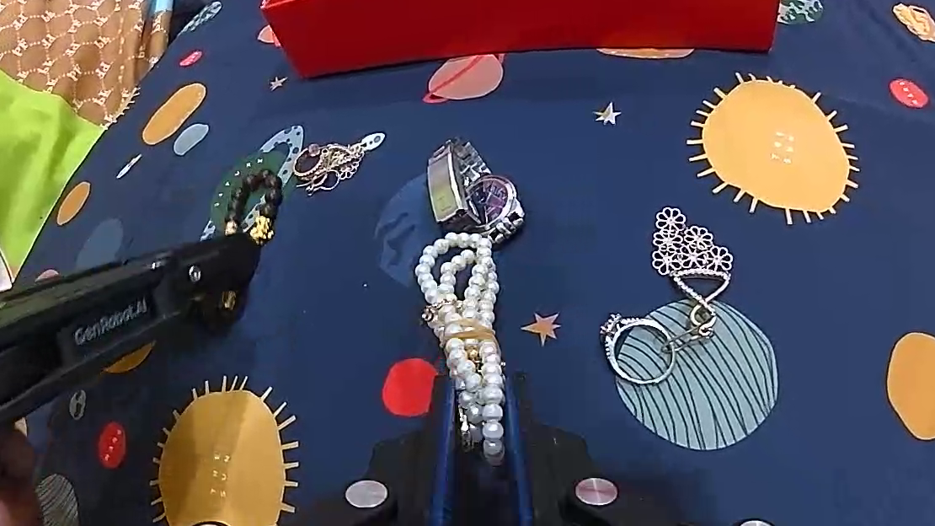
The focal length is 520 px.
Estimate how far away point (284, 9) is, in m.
0.216
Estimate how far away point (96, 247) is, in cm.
23.6
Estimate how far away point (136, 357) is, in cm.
18.8
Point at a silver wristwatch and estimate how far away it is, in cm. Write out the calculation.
Position in the image: (471, 198)
Edges: (429, 160), (511, 235)
Size in the image = sqrt((511 - 429)**2 + (235 - 160)**2) = 111 px
Real size ~ 4.0 cm
Depth = focal length * real size / size in the image = 520 * 4.0 / 111 = 18.7 cm
